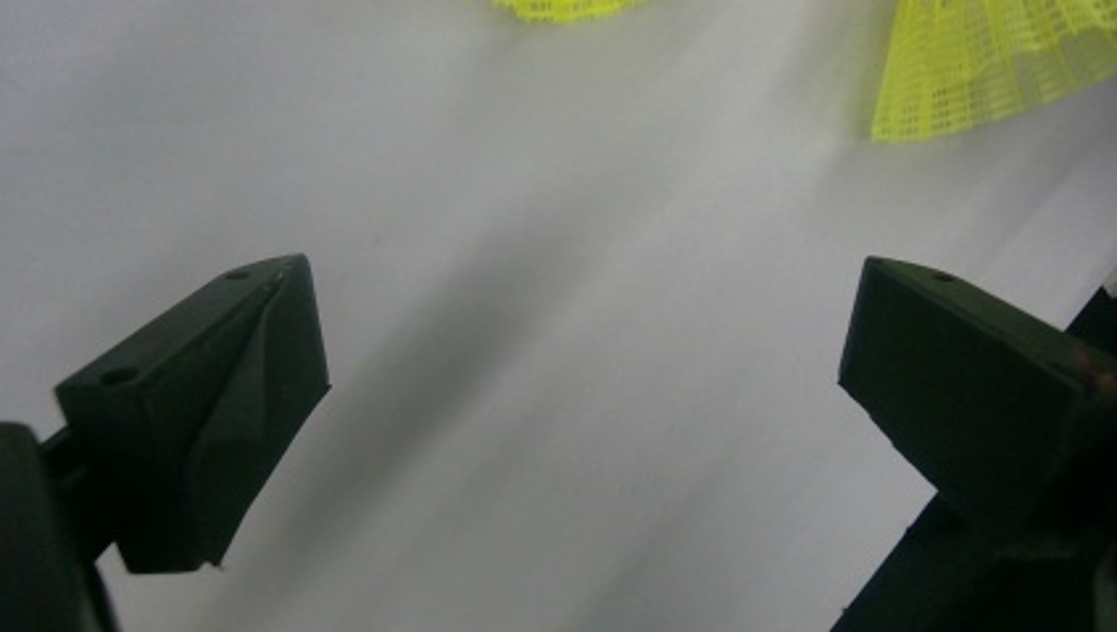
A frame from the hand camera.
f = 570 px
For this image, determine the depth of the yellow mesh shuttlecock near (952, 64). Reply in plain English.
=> About 13 centimeters.
